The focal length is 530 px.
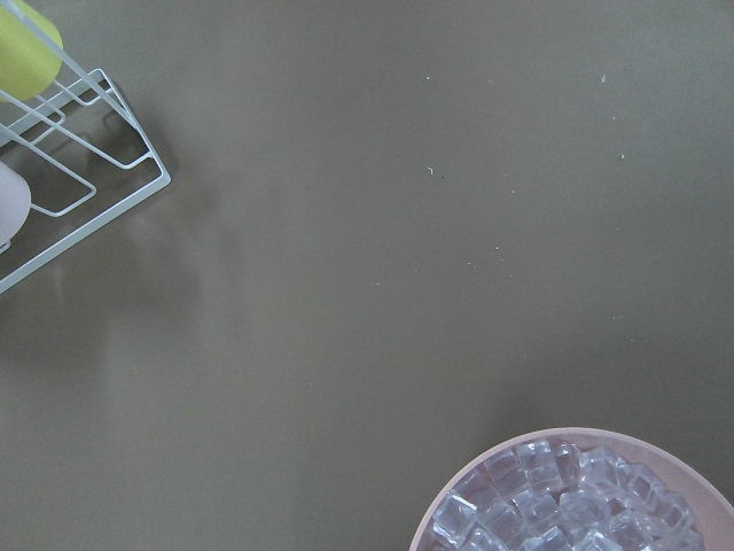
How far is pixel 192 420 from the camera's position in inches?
16.43

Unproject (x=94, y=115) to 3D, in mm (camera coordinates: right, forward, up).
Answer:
(-247, 482, 148)

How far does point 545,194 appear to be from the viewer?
0.430 meters

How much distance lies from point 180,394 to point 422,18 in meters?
0.382

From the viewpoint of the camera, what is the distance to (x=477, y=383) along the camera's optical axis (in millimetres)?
403

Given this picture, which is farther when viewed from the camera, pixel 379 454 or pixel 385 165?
pixel 385 165

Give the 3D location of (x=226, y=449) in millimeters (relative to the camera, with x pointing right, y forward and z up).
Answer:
(-108, 410, -131)

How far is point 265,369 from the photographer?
16.57 inches

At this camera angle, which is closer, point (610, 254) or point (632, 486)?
point (632, 486)

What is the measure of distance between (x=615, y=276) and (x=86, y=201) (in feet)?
1.452

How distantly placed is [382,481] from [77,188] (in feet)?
1.173

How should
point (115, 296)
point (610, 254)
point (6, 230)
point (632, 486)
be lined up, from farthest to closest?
point (115, 296)
point (610, 254)
point (6, 230)
point (632, 486)

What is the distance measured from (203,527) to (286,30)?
425 mm

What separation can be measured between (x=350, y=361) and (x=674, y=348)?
243 mm

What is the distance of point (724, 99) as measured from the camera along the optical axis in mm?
433

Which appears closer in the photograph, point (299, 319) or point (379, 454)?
point (379, 454)

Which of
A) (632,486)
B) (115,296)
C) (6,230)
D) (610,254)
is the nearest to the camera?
(632,486)

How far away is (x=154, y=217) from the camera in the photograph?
1.504 ft

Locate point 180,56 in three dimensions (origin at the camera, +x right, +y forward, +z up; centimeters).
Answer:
(-17.2, 49.1, 20.4)

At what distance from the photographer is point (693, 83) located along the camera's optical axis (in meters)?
0.439

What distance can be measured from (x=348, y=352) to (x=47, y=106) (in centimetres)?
35.5

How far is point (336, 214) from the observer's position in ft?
1.455

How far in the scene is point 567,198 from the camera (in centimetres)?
42.8
